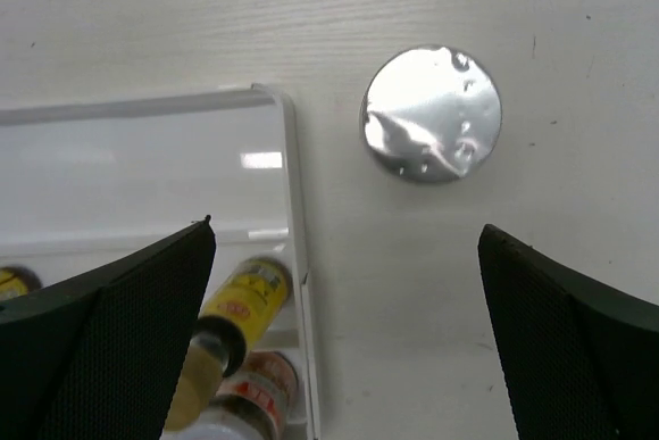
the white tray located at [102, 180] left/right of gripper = Left.
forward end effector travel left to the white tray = 0.130 metres.
